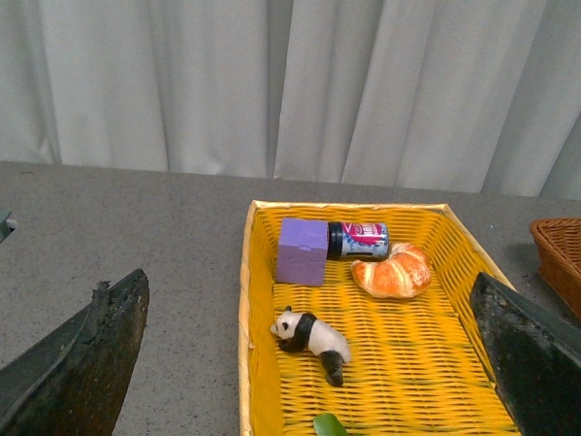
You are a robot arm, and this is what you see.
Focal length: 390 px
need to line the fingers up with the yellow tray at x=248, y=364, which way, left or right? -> Left
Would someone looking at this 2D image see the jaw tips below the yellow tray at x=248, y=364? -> No
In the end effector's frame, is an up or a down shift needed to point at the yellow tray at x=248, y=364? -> Down
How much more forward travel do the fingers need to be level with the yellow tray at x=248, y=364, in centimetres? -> 13.6 centimetres
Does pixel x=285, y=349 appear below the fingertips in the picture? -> Yes
